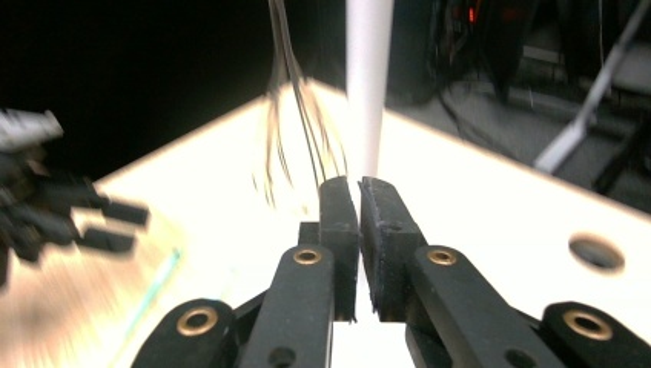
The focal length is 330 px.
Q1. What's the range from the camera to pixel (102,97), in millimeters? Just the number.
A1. 1072

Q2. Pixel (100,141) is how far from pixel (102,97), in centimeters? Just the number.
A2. 15.3

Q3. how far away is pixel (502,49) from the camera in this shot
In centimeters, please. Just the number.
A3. 162.6

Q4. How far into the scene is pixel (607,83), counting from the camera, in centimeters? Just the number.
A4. 125.7

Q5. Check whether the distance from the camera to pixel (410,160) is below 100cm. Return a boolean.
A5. true

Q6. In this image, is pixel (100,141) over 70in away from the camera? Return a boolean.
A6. false

